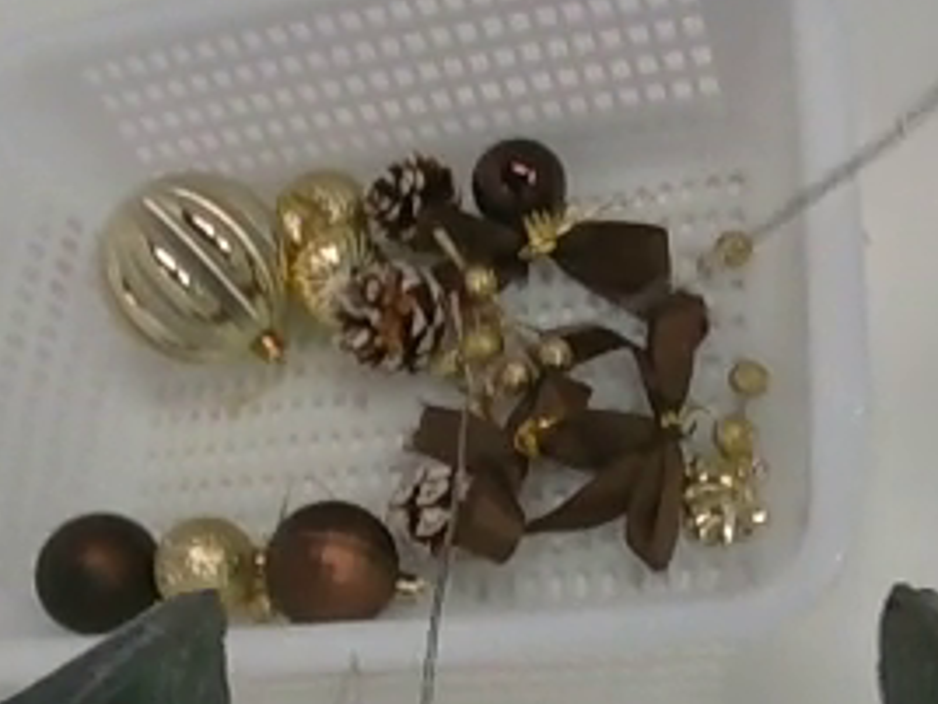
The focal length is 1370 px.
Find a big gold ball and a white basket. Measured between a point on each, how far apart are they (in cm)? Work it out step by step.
Big gold ball: at (197, 271), depth ~ 51.8 cm
White basket: at (491, 8), depth ~ 50.3 cm
Offset across the image ~ 14.7 cm
Depth offset = 51.8 - 50.3 = 1.5 cm
Total distance = sqrt(offset across the image**2 + depth offset**2) = sqrt(14.7**2 + 1.5**2) = 14.8 cm
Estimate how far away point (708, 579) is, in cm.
47.5
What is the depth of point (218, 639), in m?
0.147
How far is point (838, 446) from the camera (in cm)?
37.1
